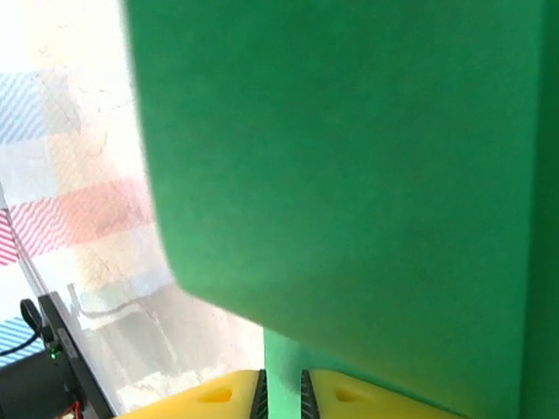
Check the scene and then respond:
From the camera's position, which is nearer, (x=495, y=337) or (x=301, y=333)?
(x=495, y=337)

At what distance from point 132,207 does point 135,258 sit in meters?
0.03

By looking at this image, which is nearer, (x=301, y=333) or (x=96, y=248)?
(x=301, y=333)

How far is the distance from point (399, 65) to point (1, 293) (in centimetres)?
75.9

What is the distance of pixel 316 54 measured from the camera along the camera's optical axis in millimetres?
69

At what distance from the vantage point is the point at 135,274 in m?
0.20

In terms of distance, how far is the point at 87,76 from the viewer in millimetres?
172

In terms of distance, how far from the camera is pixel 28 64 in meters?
0.25

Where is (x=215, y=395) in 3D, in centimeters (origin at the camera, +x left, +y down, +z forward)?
(1.0, 3.0, 7.9)

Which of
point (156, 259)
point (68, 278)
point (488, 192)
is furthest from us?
point (68, 278)

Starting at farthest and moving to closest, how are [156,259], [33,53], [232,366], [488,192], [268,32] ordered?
[33,53]
[156,259]
[232,366]
[268,32]
[488,192]

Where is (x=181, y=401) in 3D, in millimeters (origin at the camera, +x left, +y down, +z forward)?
(15, 30, 75)

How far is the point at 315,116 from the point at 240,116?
0.062 feet

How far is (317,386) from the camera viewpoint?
80 mm

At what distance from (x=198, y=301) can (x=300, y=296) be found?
6.6 cm

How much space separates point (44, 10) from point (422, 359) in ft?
0.65

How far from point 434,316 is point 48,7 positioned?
193mm

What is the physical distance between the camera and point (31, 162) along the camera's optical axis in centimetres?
33.8

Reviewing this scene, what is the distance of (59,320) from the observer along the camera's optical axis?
0.46 metres

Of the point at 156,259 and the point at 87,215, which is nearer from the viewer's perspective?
the point at 156,259

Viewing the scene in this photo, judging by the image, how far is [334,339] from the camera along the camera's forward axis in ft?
0.28

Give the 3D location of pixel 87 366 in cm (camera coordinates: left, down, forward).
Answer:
(16.0, 13.1, 39.9)

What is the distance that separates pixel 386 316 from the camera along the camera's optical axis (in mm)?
73
